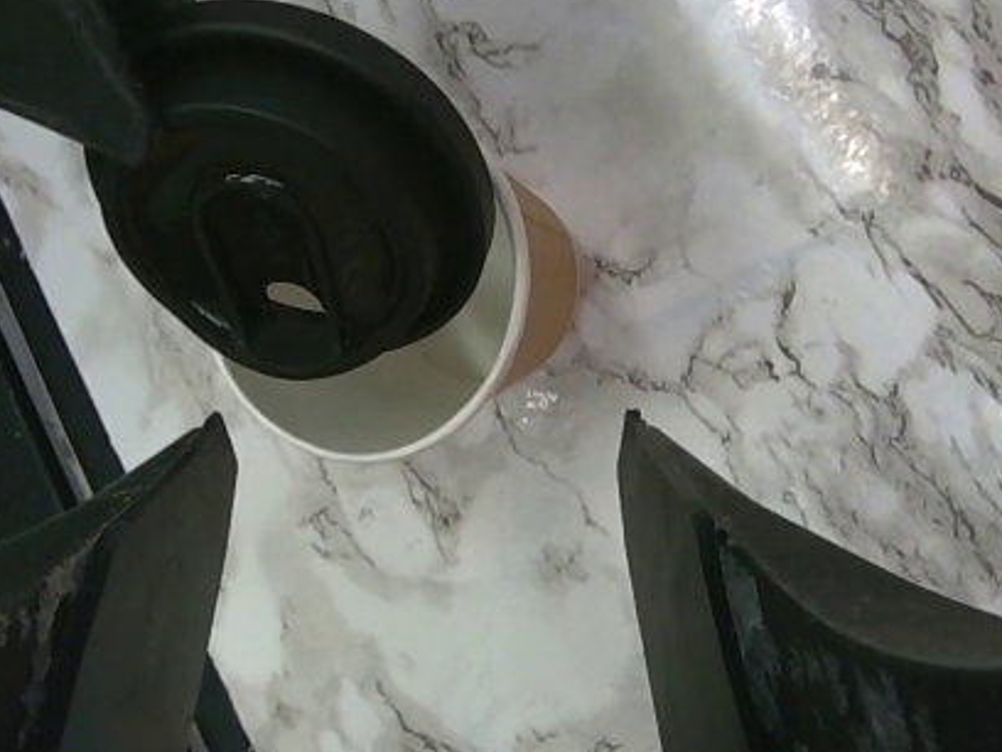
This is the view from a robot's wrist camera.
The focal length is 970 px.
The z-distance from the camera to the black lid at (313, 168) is 18 centimetres.
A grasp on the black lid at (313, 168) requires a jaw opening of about 8 centimetres.
